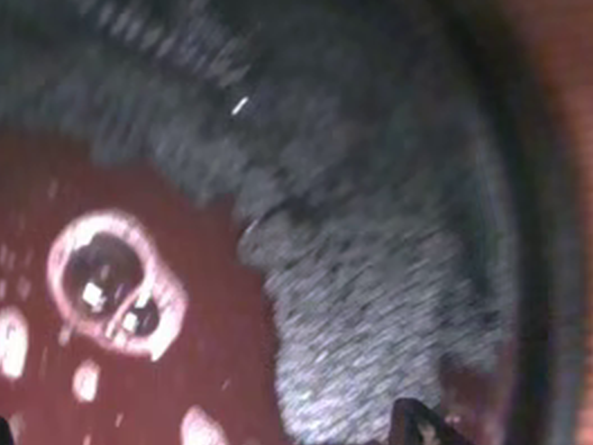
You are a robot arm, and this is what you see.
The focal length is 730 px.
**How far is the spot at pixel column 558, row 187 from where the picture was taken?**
The depth is 8.6 in.

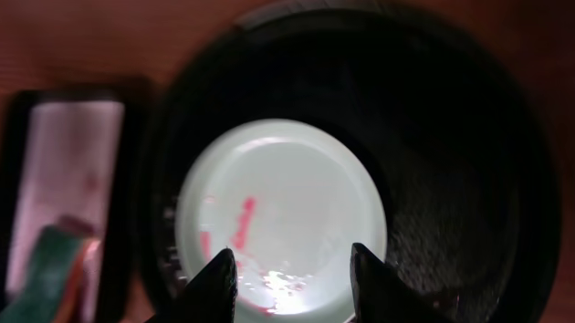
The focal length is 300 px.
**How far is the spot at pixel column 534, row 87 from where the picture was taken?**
The depth is 8.7 in.

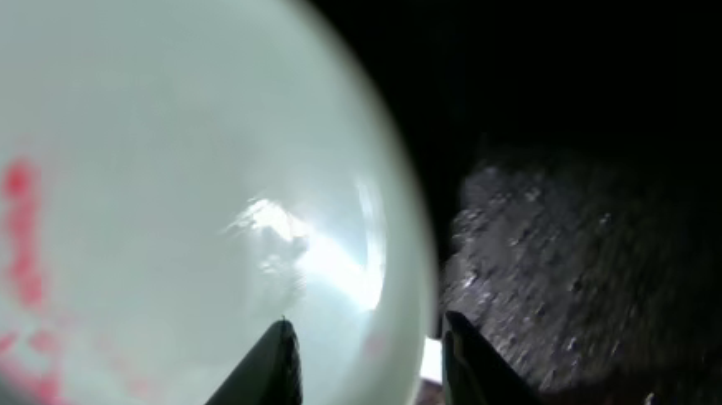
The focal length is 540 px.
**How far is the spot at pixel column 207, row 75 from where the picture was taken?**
The depth is 4.9 in.

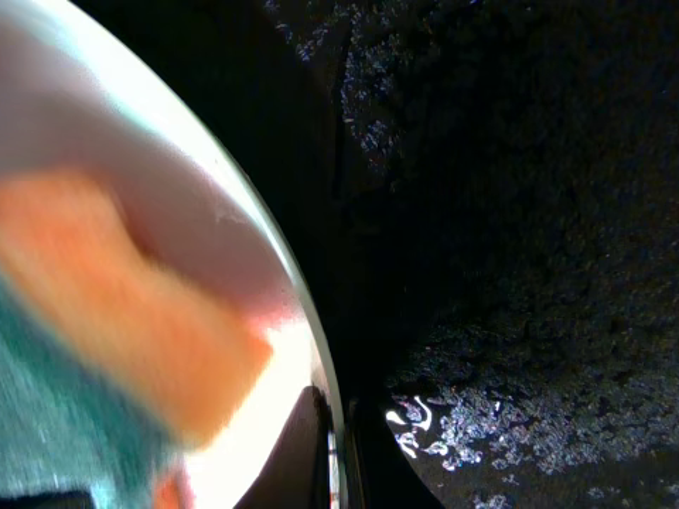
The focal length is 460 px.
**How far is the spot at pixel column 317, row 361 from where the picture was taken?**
The depth is 3.7 in.

